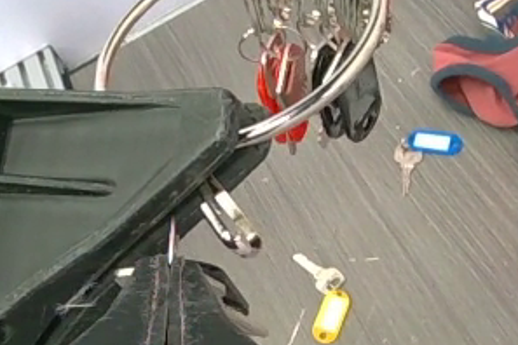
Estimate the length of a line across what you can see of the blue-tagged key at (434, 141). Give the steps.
Physical span ~ 4.9 cm
Opposite edges: (407, 139), (463, 145)
Span in pixels = sqrt((463 - 407)**2 + (145 - 139)**2) = 56 px
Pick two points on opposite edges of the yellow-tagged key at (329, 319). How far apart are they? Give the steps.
Physical span ~ 4.8 cm
Opposite edges: (320, 343), (341, 291)
Span in pixels = sqrt((341 - 320)**2 + (343 - 291)**2) = 56 px
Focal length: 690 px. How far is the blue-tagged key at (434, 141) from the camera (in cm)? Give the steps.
Distance from the camera = focal length * physical span / span in pixels = 690 * 4.9 / 56 = 60.4 cm
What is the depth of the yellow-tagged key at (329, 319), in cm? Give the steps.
Distance from the camera = focal length * physical span / span in pixels = 690 * 4.8 / 56 = 59.1 cm
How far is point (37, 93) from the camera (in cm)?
18.2
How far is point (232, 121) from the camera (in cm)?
15.3
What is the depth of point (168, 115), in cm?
16.2
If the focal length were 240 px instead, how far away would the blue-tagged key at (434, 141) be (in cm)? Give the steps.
Distance from the camera = focal length * physical span / span in pixels = 240 * 4.9 / 56 = 21.0 cm
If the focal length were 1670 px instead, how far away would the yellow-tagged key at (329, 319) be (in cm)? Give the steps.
Distance from the camera = focal length * physical span / span in pixels = 1670 * 4.8 / 56 = 143.1 cm
